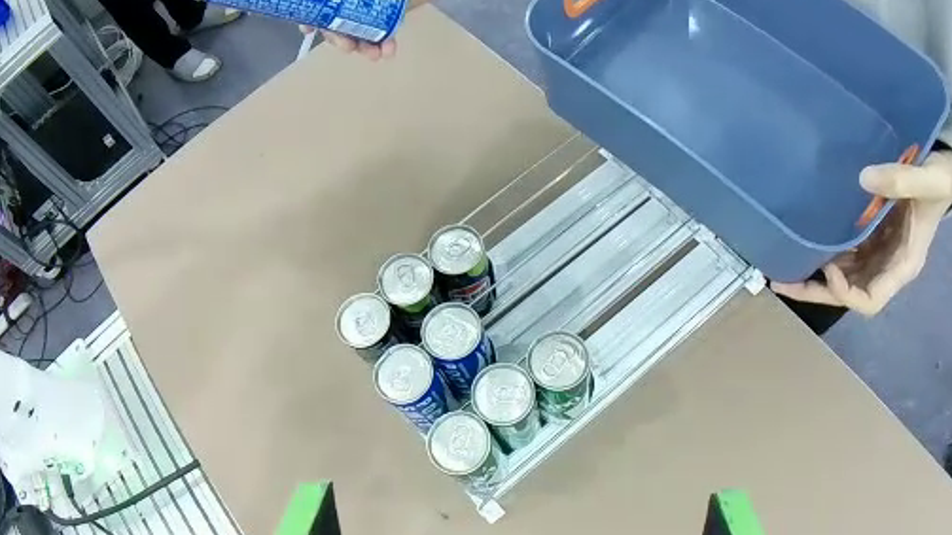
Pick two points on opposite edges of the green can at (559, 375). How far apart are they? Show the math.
Actual size ≈ 4.6 cm
Edge pixels: (534, 380), (590, 370)
Size in the image = √((590 - 534)² + (380 - 370)²) = 57 px
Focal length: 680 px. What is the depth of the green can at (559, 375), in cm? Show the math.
Depth = focal length · actual size / size in the image = 680 · 4.6 / 57 = 54.9 cm
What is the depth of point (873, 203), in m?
0.436
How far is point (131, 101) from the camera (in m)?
2.100
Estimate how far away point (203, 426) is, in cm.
71.5
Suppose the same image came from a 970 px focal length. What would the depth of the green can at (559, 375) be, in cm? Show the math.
Depth = focal length · actual size / size in the image = 970 · 4.6 / 57 = 78.3 cm
